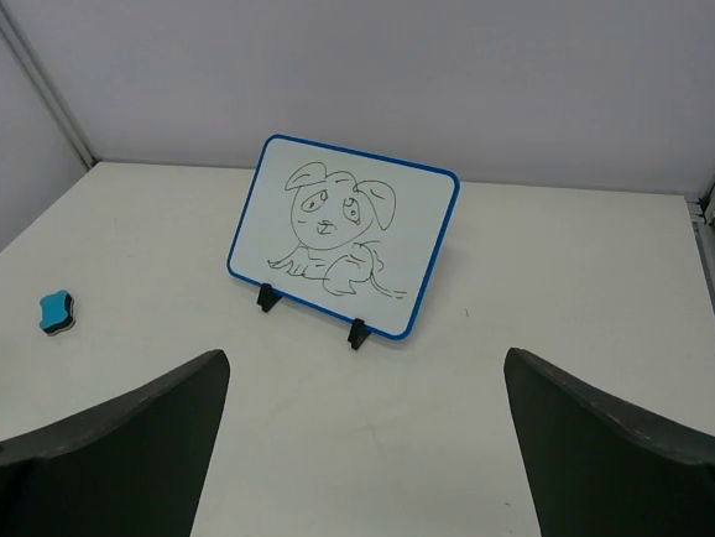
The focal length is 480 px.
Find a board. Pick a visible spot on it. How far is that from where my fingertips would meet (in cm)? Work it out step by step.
Where the fingertips would meet: pixel (364, 360), depth ≈ 14.9 cm
Board: pixel (340, 229), depth ≈ 62.2 cm
Ahead = object depth - fingertip depth = 62.2 - 14.9 = 47.3 cm
Right of the fingertips ≈ -3.5 cm
Down from the fingertips ≈ -11.3 cm
Distance = sqrt(ahead^2 + right^2 + down^2) = sqrt(47.3^2 + (-3.5)^2 + (-11.3)^2) = 48.8 cm
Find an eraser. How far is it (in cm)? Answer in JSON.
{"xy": [58, 321], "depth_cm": 67.5}
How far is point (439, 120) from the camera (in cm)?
77.4
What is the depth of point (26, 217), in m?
0.940
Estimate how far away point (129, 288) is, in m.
0.730
